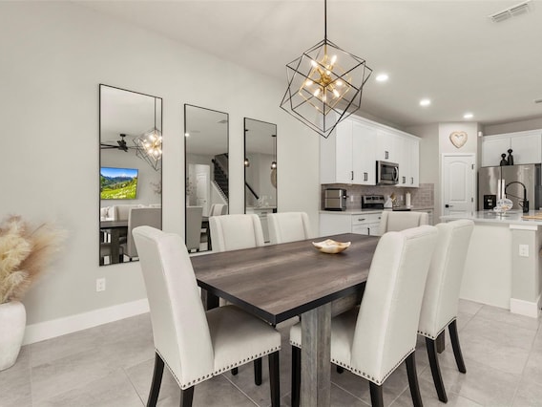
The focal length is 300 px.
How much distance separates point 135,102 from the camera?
2839 mm

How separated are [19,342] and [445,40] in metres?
4.39

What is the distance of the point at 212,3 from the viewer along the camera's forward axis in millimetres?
2480

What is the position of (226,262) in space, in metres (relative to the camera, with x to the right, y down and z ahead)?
(-0.27, 0.36, 1.83)

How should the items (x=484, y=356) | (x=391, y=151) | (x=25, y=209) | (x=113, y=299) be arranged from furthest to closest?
(x=391, y=151) → (x=113, y=299) → (x=25, y=209) → (x=484, y=356)

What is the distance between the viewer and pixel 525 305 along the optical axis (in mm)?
2596

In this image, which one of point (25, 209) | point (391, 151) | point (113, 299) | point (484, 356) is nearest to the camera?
point (484, 356)

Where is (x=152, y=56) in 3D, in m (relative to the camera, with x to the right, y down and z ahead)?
(-1.16, -1.44, 2.96)

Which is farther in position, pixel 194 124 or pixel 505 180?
pixel 505 180

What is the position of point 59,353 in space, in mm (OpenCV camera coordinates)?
(-1507, 1074, 2188)

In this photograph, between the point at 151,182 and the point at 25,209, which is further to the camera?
the point at 151,182

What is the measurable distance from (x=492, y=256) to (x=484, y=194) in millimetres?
3821

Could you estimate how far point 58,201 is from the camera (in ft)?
8.09

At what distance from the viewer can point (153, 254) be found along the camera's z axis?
4.00 ft

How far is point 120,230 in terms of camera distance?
2.77m

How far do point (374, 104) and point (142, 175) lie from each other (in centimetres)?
398

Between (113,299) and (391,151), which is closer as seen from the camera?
(113,299)

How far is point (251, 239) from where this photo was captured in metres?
2.50

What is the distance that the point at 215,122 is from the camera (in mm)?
3380

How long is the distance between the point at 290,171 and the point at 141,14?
240cm

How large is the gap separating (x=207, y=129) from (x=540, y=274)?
3.70 meters

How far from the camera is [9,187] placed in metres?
2.27

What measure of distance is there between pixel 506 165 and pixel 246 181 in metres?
5.39
